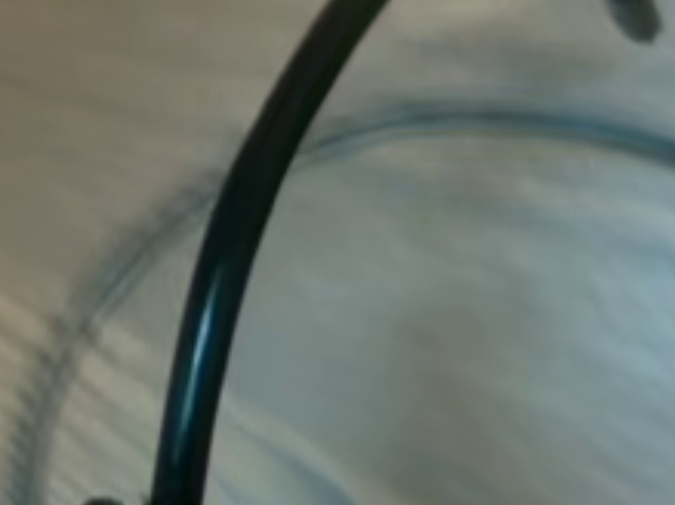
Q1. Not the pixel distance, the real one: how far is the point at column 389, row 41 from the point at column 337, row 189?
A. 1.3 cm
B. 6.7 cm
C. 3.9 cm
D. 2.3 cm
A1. C

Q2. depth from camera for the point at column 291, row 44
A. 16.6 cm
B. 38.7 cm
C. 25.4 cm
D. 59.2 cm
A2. C

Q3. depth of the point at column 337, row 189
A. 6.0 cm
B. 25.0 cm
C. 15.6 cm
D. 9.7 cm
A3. B

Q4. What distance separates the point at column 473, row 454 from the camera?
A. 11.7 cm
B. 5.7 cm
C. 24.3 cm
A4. C

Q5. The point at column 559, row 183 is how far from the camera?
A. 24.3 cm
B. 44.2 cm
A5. A

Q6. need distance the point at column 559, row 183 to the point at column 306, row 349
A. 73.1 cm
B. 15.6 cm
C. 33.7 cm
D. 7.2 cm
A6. D

